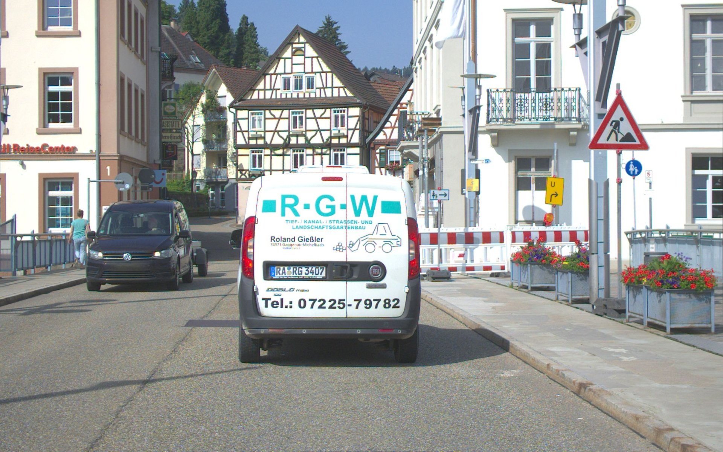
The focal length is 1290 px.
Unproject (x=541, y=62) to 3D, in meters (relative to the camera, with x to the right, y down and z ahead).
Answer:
(5.58, -4.83, 39.50)

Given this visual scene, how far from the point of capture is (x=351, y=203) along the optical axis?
474 inches

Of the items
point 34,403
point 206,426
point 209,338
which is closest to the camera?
point 206,426

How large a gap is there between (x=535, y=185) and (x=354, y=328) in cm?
2249

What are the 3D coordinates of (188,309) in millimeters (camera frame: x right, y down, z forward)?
(-2564, 1315, 19433)

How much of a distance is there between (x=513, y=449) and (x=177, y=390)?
11.3 feet

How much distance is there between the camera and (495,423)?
29.6 feet

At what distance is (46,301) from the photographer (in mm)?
21590

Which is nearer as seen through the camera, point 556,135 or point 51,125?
point 556,135

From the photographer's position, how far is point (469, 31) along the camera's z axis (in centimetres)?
2946

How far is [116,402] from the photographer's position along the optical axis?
386 inches

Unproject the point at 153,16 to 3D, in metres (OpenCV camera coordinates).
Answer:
(-8.02, -7.95, 50.26)

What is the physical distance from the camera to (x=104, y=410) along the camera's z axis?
9424 mm

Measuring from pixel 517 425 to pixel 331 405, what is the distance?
149 centimetres

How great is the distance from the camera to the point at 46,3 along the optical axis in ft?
141

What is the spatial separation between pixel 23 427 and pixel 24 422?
132 millimetres

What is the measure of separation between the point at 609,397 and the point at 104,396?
3906 mm

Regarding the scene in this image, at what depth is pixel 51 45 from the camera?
4310 centimetres

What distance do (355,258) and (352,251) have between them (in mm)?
72

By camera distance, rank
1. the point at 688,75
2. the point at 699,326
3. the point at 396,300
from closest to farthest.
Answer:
the point at 396,300 → the point at 699,326 → the point at 688,75

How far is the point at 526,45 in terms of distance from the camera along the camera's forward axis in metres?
33.8

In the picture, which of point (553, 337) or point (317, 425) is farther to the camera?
point (553, 337)

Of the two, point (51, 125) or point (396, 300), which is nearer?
point (396, 300)
